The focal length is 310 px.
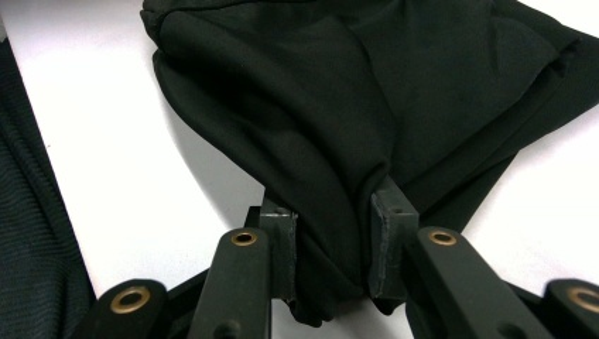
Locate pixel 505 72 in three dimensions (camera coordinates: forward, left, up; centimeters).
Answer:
(13.2, -9.0, 4.2)

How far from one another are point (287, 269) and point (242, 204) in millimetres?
48

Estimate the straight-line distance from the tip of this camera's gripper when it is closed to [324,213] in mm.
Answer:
28

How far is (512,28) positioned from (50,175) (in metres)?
0.306

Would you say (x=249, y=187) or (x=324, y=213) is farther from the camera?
(x=249, y=187)

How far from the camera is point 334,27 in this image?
156 mm

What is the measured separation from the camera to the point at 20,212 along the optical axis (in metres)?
0.209

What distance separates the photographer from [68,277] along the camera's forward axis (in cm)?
19.1

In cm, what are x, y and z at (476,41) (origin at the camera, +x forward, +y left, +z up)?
(14.4, -8.4, 6.0)

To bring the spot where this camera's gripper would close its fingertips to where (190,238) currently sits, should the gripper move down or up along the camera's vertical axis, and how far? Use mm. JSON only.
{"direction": "down", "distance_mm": 22}

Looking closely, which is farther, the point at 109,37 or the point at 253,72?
the point at 109,37

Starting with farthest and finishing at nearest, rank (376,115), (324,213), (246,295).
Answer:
(376,115) > (324,213) > (246,295)

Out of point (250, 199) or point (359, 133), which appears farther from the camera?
point (250, 199)

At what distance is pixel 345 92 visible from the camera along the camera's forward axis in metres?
0.108

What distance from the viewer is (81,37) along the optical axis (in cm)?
17.9

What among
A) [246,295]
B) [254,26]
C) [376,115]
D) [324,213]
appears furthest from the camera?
[254,26]

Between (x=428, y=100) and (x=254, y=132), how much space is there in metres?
0.078

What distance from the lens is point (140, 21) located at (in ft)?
0.603

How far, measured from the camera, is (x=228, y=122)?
4.07 inches

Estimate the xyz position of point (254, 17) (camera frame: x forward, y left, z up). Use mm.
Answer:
(165, 24, 82)

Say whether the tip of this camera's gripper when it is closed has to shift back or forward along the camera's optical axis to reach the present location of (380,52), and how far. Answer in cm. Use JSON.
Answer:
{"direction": "forward", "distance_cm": 3.9}

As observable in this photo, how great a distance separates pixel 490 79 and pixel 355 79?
62 mm

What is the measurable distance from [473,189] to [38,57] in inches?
9.05

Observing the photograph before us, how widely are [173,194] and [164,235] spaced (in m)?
0.018

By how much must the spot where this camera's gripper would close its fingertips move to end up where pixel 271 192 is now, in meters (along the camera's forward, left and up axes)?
(-0.023, 0.017, 0.000)

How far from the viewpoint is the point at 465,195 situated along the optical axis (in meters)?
0.114

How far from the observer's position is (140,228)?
0.128 m
